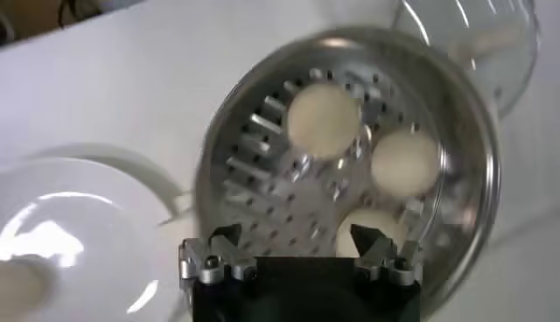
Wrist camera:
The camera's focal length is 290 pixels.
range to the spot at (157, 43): 398 millimetres.
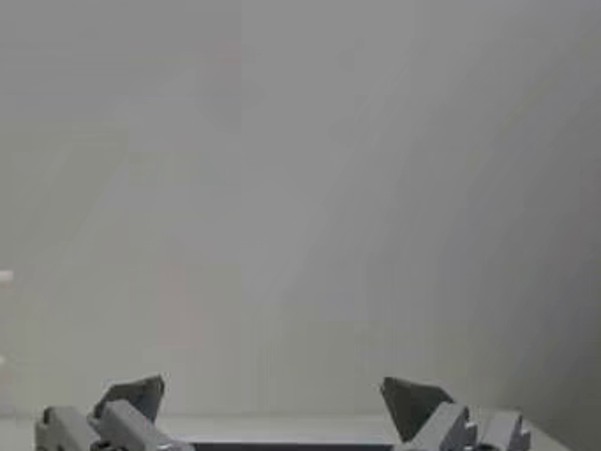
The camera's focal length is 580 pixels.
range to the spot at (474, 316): 724 millimetres.
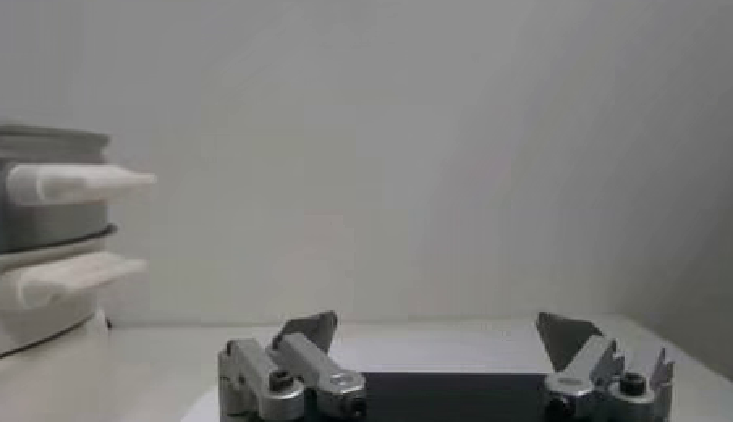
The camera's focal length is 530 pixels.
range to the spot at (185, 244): 682 millimetres.
